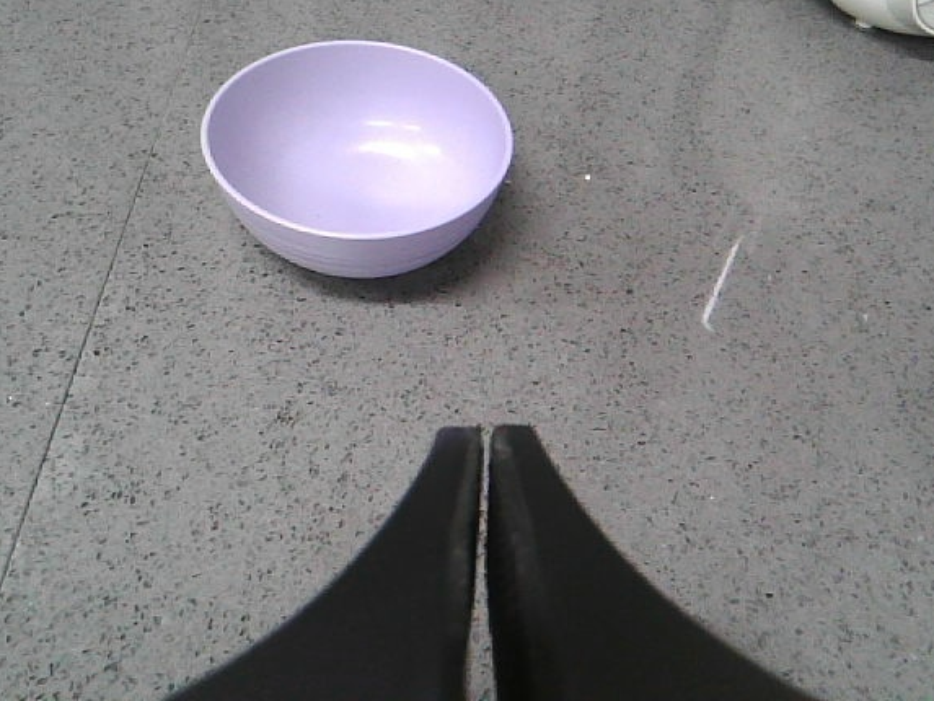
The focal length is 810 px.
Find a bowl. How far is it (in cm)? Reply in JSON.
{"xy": [356, 154], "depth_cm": 40.8}
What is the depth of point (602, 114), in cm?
48.2
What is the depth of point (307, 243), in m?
0.321
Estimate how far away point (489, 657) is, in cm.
27.4
